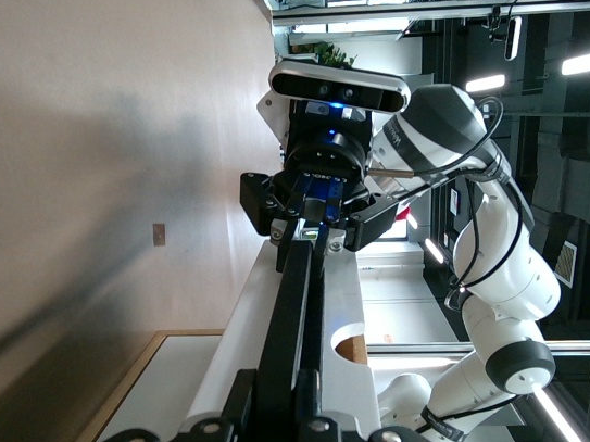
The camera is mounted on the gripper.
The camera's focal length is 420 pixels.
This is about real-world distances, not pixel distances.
> Estimate the distance that separates the point at (245,267) and the point at (17,274). No need to be exact.
They're about 61 cm apart.
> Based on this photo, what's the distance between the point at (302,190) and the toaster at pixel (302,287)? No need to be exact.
I can't see the toaster here.
> Depth comparison between the point at (80,335) and the bar at pixel (290,317): which is farther?
My answer is the point at (80,335).
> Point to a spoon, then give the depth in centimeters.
I can't answer that: there isn't a spoon in the photo.
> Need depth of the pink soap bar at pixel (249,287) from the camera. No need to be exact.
This image doesn't seem to have a pink soap bar in it.
